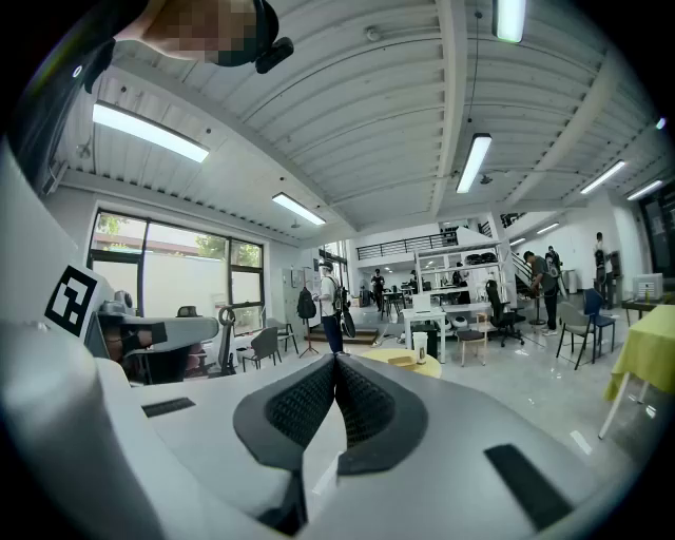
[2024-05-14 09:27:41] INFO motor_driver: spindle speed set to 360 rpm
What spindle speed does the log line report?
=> The log line reports a spindle speed of 360 rpm.
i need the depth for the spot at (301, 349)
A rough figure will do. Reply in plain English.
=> Looking through the camera, the spot at (301, 349) is about 334cm away.
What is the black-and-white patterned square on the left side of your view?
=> A fiducial marker tag
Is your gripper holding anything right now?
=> No, the gripper isn't holding anything.
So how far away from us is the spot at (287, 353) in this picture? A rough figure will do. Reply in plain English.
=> In this image, the depth of the spot at (287, 353) is roughly 307cm.
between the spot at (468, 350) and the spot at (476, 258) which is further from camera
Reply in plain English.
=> Comparing how far the spot at (468, 350) and the spot at (476, 258) are from the camera, the farther is the spot at (476, 258).
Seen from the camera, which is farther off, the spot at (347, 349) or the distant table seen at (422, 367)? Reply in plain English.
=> In this photo, of the spot at (347, 349) and the distant table seen at (422, 367), the more distant one is the spot at (347, 349).
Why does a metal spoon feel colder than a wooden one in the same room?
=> Metal conducts heat away from your hand faster than wood does.
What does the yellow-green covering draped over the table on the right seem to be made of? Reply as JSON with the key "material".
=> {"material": "fabric"}
